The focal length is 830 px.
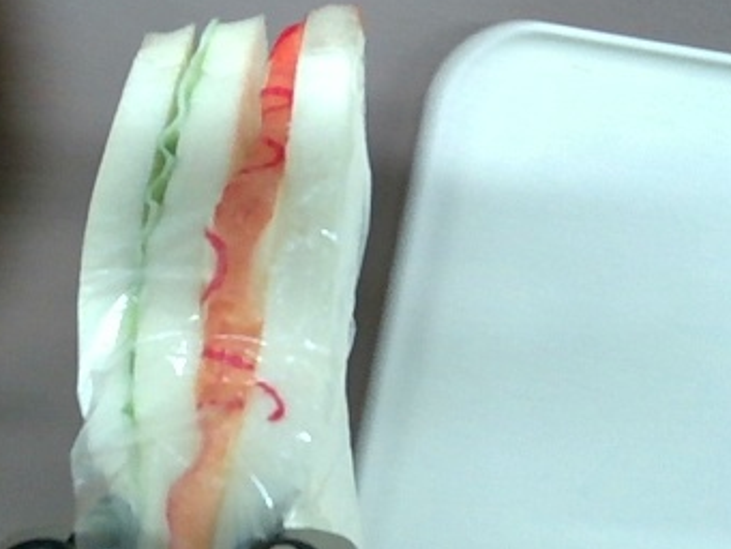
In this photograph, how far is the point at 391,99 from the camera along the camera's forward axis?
0.998ft

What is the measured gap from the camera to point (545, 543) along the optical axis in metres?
0.364

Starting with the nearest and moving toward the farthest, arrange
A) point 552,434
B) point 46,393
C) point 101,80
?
point 101,80 → point 46,393 → point 552,434

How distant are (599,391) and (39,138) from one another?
0.238 metres

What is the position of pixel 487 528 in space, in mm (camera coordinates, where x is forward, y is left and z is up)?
(360, -49, -105)

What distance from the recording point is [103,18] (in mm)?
284

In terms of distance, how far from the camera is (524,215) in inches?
12.62

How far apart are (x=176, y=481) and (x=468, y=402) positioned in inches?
9.09

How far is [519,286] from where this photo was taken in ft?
1.079

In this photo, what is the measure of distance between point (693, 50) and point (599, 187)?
0.190 feet

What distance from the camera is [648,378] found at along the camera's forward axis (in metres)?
0.345

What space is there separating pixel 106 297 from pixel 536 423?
0.243 m

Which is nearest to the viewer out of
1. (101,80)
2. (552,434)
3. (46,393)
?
(101,80)

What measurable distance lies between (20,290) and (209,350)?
0.211 meters

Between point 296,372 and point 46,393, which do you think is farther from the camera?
point 46,393

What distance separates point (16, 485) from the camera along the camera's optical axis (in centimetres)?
33.7

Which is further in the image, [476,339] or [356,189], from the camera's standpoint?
[476,339]

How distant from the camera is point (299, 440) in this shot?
0.127 meters

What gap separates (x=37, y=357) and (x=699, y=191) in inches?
10.30

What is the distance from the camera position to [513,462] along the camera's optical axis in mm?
351

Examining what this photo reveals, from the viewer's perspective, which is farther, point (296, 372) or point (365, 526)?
point (365, 526)

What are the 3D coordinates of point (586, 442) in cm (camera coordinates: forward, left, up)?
(35.2, -8.7, -6.7)

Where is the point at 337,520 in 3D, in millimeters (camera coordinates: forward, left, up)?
(136, 5, -39)
